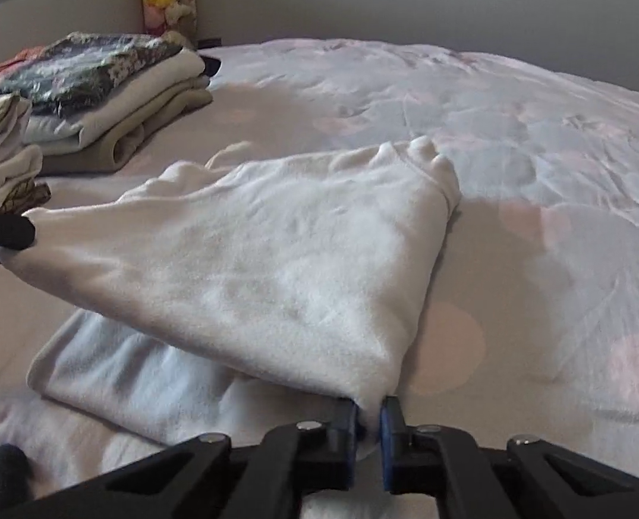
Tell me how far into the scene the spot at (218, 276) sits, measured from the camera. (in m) 0.204
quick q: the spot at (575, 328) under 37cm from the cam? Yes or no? yes
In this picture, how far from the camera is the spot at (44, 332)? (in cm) 27.6
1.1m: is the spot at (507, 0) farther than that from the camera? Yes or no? yes
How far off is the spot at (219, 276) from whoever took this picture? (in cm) 20.6
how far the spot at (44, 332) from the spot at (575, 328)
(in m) 0.363
